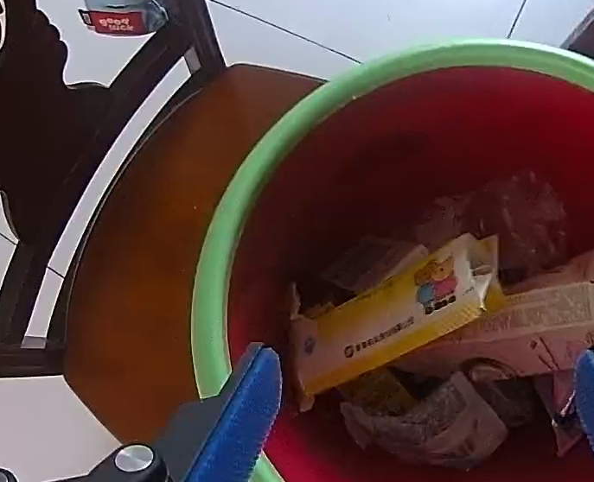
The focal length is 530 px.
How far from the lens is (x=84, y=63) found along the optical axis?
962mm

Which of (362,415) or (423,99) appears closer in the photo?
(423,99)

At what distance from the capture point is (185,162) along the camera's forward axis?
0.478m

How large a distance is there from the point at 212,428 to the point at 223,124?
1.373ft

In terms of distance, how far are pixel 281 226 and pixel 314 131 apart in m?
0.057

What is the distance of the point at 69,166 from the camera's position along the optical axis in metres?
0.392

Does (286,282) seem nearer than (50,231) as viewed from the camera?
Yes

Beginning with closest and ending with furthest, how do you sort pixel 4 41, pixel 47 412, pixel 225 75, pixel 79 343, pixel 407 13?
pixel 4 41 < pixel 79 343 < pixel 225 75 < pixel 47 412 < pixel 407 13

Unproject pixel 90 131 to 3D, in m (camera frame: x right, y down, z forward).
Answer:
(-0.169, -0.083, 0.398)

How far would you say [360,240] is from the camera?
0.347 metres

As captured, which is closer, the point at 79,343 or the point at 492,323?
the point at 492,323

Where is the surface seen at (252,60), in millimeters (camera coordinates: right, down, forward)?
(-92, -328, 946)

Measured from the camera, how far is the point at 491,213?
0.291m

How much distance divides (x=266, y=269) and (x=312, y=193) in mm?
45

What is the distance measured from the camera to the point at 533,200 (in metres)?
0.280

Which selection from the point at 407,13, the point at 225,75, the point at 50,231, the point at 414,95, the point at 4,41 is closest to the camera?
the point at 414,95

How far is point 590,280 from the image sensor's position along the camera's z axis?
0.246 metres

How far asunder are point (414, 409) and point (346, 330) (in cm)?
6.8

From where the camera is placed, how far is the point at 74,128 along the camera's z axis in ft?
1.246

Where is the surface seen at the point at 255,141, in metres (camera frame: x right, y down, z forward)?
(-0.039, -0.089, 0.475)

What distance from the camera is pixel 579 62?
20.8 cm

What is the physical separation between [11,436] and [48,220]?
662 millimetres

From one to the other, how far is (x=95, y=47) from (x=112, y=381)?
2.508 feet
